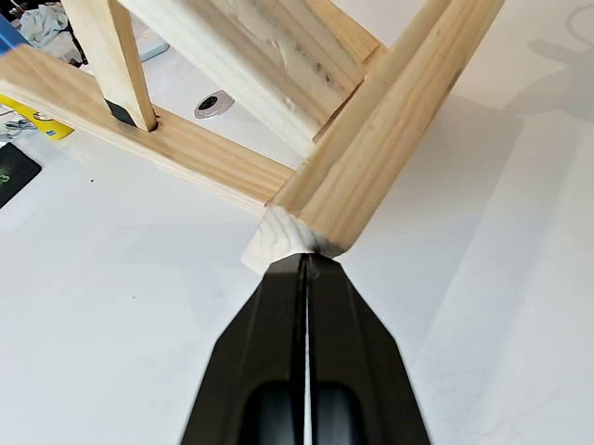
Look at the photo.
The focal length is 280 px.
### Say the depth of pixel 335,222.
3.8 in

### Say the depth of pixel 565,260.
6.0 in

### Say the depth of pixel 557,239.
6.3 in

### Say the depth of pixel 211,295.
8.3 in

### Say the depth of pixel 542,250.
6.3 in

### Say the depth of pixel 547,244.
6.3 in

